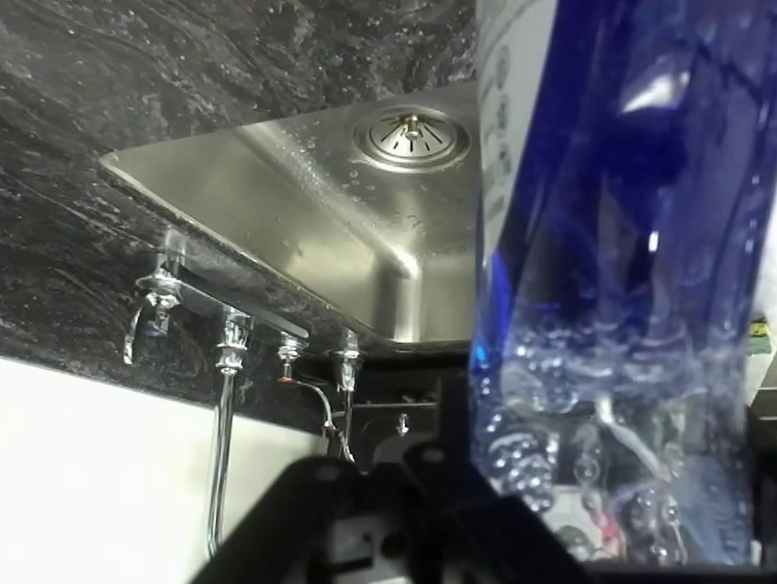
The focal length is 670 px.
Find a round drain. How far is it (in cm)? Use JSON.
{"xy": [412, 141], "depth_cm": 67.1}
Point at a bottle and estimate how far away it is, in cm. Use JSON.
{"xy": [645, 150], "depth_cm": 13.1}
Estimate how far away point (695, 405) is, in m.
0.14
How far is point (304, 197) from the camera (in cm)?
69.3
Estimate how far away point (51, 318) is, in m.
0.55
